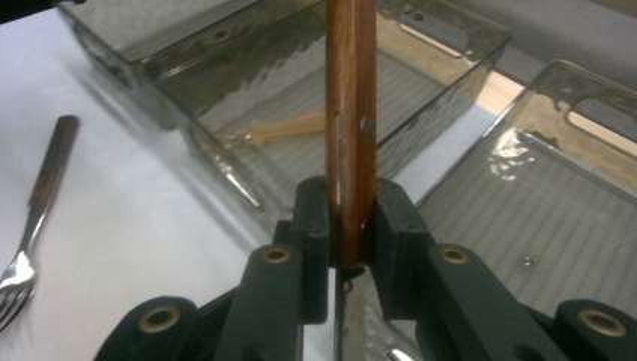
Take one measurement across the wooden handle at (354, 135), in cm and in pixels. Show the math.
Physical size ≈ 1.3 cm
Opposite edges: (326, 135), (374, 135)
Apparent size = 374 - 326 = 48 px
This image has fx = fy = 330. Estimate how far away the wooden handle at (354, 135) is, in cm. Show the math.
Depth = focal length · physical size / apparent size = 330 · 1.3 / 48 = 8.9 cm
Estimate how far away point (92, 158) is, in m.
0.29
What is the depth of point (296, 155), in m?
0.29
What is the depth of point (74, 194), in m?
0.27
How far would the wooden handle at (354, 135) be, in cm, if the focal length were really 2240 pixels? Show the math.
Depth = focal length · physical size / apparent size = 2240 · 1.3 / 48 = 60.7 cm
